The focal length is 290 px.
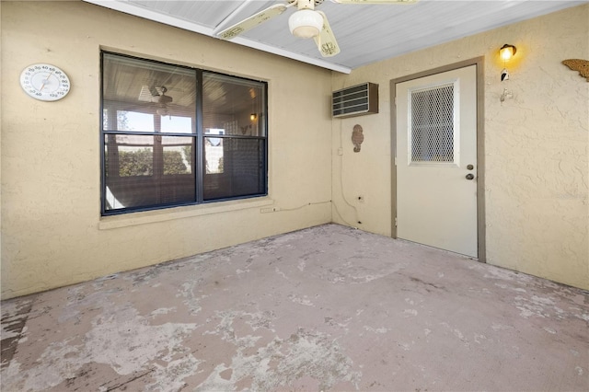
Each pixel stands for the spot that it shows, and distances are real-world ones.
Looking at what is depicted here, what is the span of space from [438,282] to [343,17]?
9.09 ft

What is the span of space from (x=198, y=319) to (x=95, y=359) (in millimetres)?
639

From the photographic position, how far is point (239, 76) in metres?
3.91

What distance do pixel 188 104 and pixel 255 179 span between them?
4.46 feet

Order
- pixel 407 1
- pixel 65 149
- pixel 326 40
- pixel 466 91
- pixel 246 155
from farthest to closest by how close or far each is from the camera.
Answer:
pixel 246 155
pixel 466 91
pixel 65 149
pixel 326 40
pixel 407 1

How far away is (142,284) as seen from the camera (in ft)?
8.95

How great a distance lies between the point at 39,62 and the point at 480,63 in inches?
172

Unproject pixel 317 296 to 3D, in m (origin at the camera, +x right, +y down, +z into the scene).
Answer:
(0.20, 0.88, 2.50)

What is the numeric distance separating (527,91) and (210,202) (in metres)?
3.72

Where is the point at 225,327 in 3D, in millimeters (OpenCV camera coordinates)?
(-490, 938, 2053)

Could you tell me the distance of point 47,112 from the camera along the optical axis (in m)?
2.56

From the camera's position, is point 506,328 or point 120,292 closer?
point 506,328

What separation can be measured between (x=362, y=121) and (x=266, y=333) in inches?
140

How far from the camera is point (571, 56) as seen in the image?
263cm

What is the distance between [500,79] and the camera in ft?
10.0

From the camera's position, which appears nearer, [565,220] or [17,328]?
[17,328]

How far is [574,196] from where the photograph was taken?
268 cm

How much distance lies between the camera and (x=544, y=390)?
1.49 meters

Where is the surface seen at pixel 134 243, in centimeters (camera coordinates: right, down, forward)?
(-173, 51, 311)

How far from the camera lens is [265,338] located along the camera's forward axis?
6.32 ft

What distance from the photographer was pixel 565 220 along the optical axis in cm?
274

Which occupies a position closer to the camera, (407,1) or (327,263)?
(407,1)

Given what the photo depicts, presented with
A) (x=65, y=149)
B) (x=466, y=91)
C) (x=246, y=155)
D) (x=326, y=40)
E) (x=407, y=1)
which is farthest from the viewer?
(x=246, y=155)
